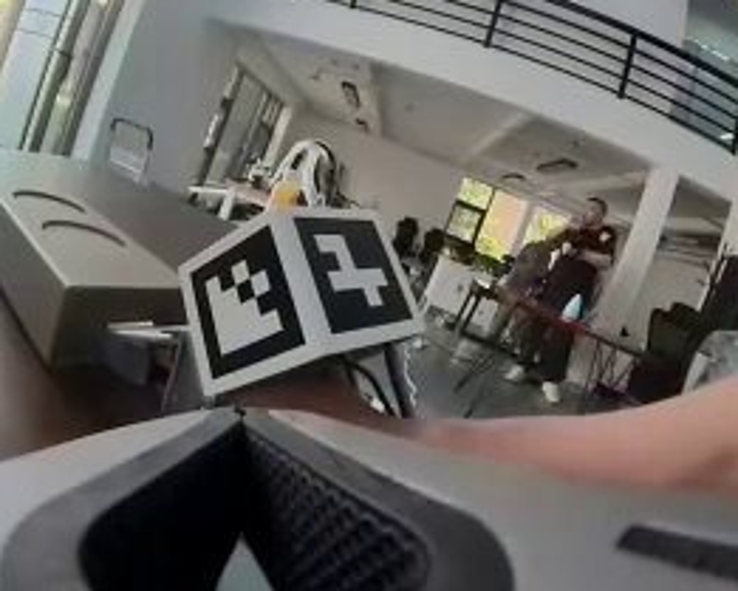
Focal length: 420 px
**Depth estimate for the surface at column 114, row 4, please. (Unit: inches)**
Around 112.6 inches.

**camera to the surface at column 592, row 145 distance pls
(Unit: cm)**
Its depth is about 452.9 centimetres.

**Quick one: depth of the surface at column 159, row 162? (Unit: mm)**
It's roughly 4301 millimetres from the lens.

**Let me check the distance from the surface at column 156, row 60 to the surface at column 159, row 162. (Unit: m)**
Looks like 1.245 metres.

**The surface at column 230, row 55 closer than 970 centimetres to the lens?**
yes

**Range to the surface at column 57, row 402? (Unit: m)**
About 0.247 metres from the camera.

